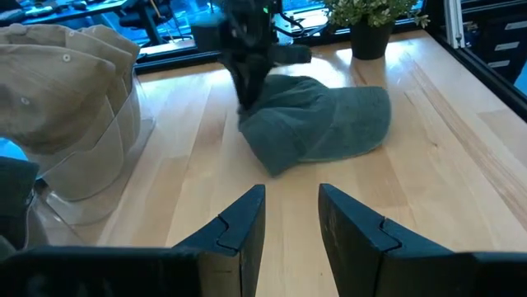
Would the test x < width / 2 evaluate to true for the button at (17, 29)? yes
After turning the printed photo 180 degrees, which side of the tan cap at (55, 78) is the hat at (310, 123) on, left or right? left
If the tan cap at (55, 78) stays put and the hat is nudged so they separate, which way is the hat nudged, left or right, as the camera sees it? right
